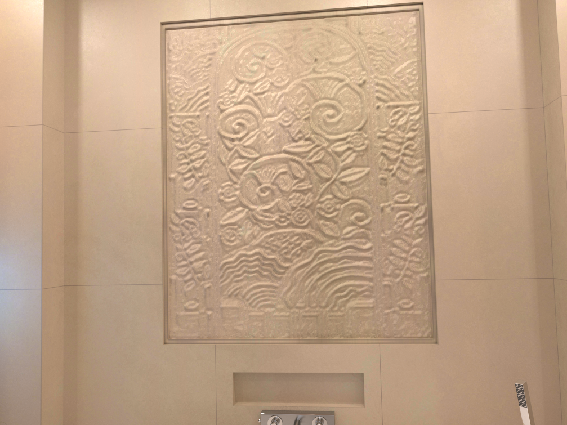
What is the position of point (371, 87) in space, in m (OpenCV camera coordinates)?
(0.35, -0.50, 1.99)

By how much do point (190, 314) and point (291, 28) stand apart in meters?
1.23

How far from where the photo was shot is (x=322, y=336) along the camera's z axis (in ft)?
6.41

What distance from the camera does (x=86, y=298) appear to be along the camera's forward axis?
2046mm

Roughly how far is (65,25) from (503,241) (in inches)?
78.6

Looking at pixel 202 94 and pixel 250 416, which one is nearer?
pixel 250 416

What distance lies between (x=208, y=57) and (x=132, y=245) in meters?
0.84

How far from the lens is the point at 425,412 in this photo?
1.87m

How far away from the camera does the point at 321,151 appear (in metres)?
2.00

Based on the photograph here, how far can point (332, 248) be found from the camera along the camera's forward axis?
1.97 m

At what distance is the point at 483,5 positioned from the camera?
193cm

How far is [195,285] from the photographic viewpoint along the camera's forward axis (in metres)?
2.02

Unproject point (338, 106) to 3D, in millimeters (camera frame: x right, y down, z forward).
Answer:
(219, -426, 2000)

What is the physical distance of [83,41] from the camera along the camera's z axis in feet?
6.94

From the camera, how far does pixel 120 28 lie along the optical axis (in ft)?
6.89

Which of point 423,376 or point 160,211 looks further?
point 160,211

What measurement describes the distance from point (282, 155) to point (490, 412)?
4.09ft

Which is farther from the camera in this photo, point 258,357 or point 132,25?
point 132,25

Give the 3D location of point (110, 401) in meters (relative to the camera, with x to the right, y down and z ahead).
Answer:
(-0.70, 0.76, 2.01)

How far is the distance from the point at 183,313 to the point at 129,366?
30cm

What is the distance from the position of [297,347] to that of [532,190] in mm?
1067
